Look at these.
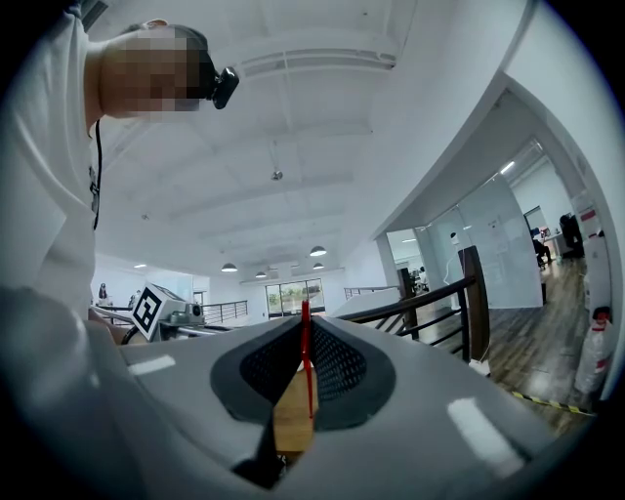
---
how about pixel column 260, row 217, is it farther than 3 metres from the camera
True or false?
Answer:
true
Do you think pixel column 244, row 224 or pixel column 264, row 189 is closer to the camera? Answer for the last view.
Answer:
pixel column 264, row 189
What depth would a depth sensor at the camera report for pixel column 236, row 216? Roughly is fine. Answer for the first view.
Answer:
4.2 metres
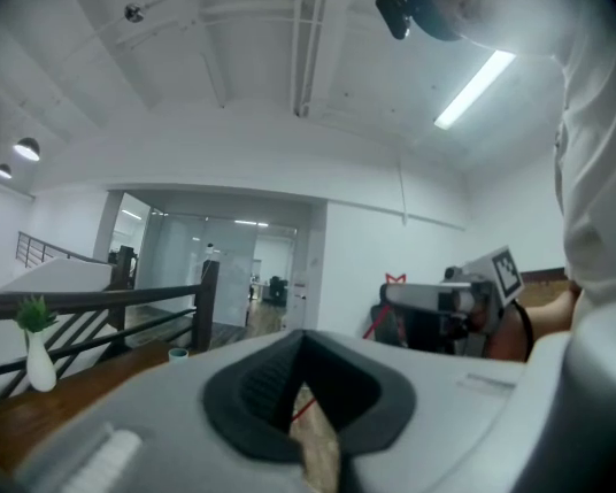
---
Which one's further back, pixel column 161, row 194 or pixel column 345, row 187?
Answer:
pixel column 161, row 194
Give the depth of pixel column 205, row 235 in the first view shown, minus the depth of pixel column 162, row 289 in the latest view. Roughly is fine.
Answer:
3.9 metres
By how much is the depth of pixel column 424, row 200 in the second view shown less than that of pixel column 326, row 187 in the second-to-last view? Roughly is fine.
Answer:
1.4 metres
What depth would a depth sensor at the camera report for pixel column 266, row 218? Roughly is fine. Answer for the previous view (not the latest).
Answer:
4.6 metres
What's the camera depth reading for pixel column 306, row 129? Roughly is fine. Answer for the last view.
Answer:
2.2 metres
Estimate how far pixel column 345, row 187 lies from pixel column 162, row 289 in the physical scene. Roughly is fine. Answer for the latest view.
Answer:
2.2 metres
